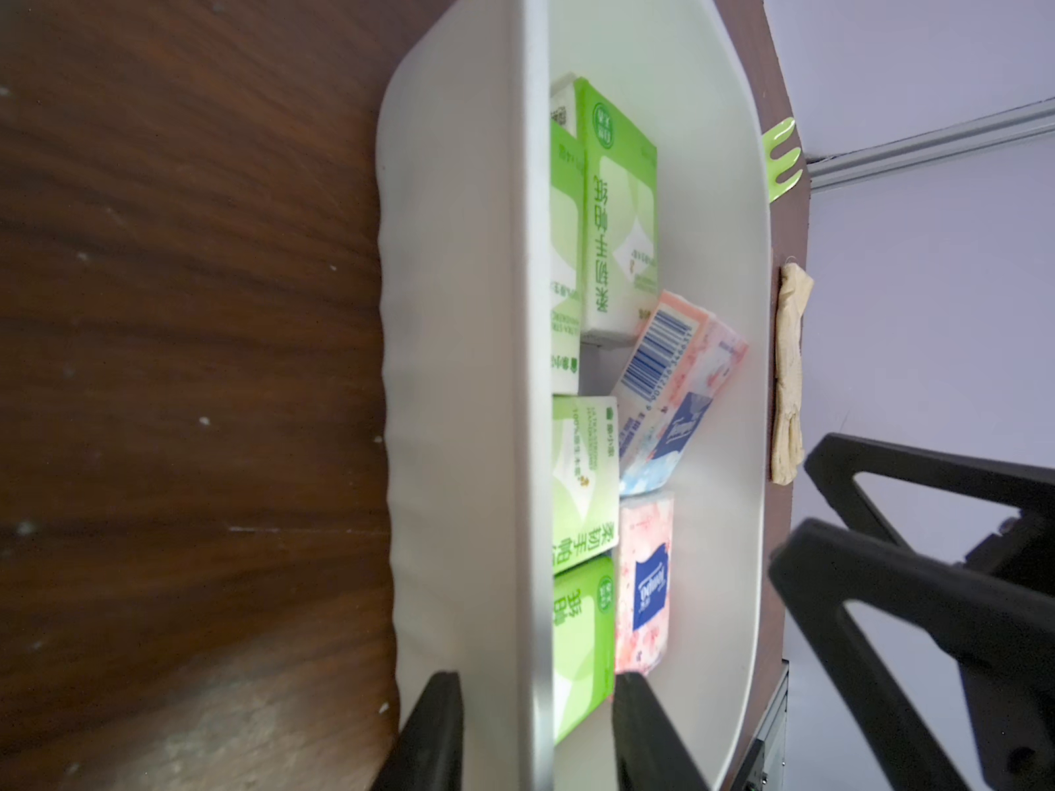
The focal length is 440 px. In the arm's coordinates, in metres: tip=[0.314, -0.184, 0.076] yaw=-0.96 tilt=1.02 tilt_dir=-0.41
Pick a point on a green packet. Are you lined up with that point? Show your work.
Green packet: at (580, 637)
Where the gripper would land if it went straight down: (410, 618)
Offset right in the image ≈ 0.047 m
Offset up in the image ≈ -0.015 m
Image right, in the arm's axes = (cos(yaw), sin(yaw)) = (cos(-0.96), sin(-0.96)) = (0.574, -0.819)
Image up, in the arm's axes = (-sin(yaw), cos(yaw)) = (0.819, 0.574)
Move = offset right · image right + offset up · image up = 0.047 · (0.574, -0.819) + (-0.015) · (0.819, 0.574) = (0.015, -0.047) m
Goal = tip + move = (0.314, -0.184) + (0.015, -0.047) = (0.329, -0.231) m
Distance to move = √(0.015² + (-0.047)²) = 0.049 m
Lined up (within 0.02 m)? 0.049 ≥ 0.02, so no
